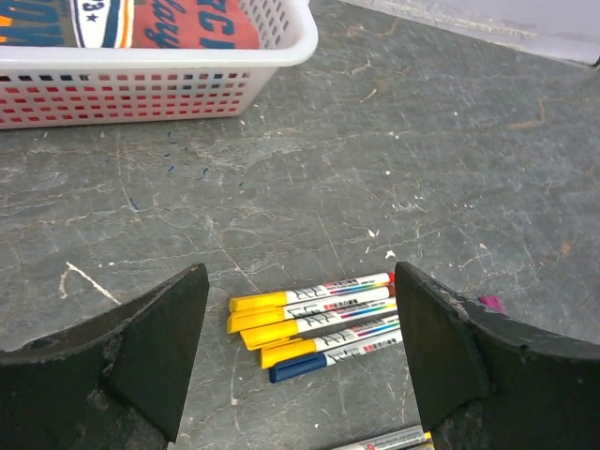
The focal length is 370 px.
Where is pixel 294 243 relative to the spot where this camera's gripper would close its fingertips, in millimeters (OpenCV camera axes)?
(-7, -3, 160)

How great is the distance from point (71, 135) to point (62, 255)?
3.97 inches

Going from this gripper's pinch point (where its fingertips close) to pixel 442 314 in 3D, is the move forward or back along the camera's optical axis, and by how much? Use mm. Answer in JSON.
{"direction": "back", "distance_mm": 53}

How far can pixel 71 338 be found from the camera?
0.077 meters

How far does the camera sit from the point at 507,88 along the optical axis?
50.9cm

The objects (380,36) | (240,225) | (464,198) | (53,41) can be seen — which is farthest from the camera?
(380,36)

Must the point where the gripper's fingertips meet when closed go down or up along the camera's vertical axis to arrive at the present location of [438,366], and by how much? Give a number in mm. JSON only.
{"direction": "down", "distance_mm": 20}

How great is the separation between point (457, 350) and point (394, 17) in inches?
20.54

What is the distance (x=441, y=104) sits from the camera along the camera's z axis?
1.470ft

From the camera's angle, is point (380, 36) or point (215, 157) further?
point (380, 36)

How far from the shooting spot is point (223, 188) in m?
0.309

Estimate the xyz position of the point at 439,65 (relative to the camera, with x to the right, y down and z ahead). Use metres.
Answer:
(0.177, -0.211, 0.481)

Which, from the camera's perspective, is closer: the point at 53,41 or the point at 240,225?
the point at 53,41

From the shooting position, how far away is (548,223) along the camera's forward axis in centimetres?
41.7

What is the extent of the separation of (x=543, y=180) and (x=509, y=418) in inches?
18.43

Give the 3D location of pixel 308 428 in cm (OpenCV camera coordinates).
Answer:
(0.2, 14.2, 25.2)

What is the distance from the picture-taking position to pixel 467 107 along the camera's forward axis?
46.2cm

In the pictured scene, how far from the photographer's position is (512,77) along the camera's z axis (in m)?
0.526

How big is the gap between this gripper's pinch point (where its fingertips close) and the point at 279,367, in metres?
0.132

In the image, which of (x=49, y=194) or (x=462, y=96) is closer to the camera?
(x=49, y=194)

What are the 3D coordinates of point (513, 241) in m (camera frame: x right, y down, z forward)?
(0.222, 0.018, 0.388)

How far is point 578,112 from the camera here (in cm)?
54.2

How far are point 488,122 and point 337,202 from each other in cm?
26.2

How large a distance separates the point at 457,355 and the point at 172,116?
289 mm

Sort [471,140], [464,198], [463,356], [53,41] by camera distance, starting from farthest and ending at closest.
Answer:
1. [471,140]
2. [464,198]
3. [53,41]
4. [463,356]

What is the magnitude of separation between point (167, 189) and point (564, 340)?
27.9 centimetres

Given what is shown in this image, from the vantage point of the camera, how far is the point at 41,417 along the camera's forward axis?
57 mm
